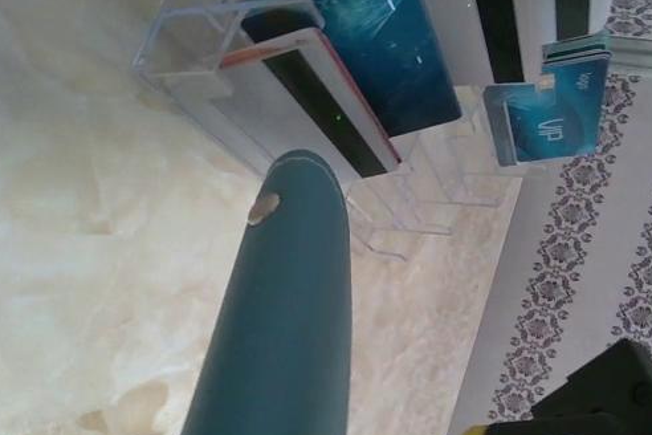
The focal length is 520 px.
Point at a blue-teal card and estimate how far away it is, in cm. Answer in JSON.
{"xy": [542, 121], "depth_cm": 26.6}
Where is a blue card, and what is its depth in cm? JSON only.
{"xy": [377, 28], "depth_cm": 16.8}
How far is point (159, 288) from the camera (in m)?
0.20
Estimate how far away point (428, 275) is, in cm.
47.4
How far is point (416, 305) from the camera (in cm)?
47.1
